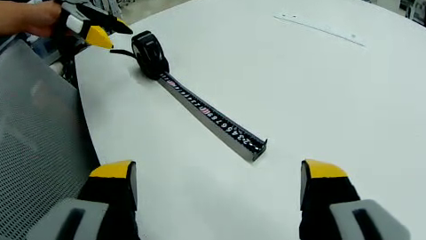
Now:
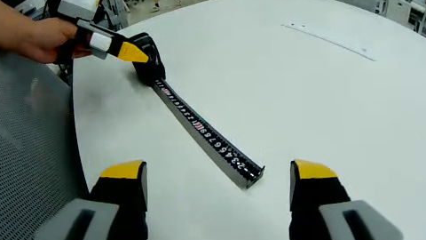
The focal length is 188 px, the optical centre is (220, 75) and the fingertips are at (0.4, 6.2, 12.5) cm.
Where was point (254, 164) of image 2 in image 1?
[258, 139]
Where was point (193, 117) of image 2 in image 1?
[199, 104]
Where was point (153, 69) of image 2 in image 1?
[158, 64]
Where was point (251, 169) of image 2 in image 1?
[256, 143]
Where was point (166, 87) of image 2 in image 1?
[171, 79]
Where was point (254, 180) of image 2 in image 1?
[259, 152]
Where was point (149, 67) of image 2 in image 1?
[154, 62]
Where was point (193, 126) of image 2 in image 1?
[201, 112]
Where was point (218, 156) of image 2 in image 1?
[226, 134]
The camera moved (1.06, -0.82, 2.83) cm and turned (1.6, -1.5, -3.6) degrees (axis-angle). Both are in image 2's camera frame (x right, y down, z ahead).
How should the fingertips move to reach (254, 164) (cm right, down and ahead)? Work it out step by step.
Same point in image 1: (258, 139)
Lens distortion: too large to triangulate
Depth ≈ 18.3 cm
Right of the camera ≈ 3.6 cm
Down from the camera ≈ 9.5 cm
Offset = (right, down, depth) − fingertips = (3.6, 9.5, 18.3) − (0.4, 6.2, 12.5) = (3.2, 3.3, 5.8) cm
Between the fingers? no
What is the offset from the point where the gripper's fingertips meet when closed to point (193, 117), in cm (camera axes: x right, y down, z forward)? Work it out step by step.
Same point in image 1: (199, 104)
Lens distortion: small
With the camera's turn undone = (199, 104) rotated by (-1.6, 1.5, 3.6) degrees = (202, 108)
Parallax in x = 202 − 193 = 9 px, too small to triangulate
Depth ≈ 25.2 cm
Right of the camera ≈ -3.8 cm
Down from the camera ≈ 5.8 cm
Offset = (right, down, depth) − fingertips = (-3.8, 5.8, 25.2) − (0.4, 6.2, 12.5) = (-4.2, -0.4, 12.7) cm
Between the fingers? no
